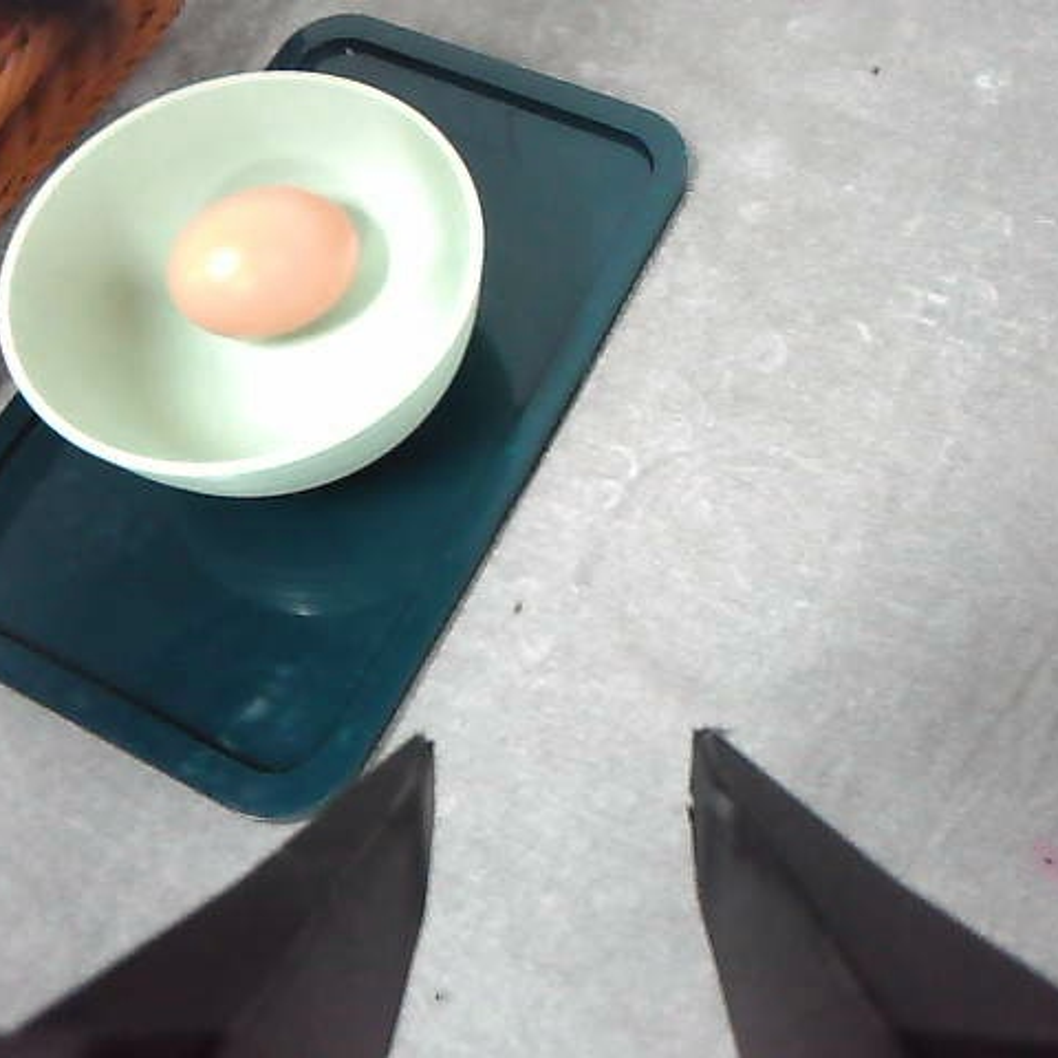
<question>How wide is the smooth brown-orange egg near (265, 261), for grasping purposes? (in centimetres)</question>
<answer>5.8 centimetres</answer>
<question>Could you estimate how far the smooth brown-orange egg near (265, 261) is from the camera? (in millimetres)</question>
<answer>299 millimetres</answer>
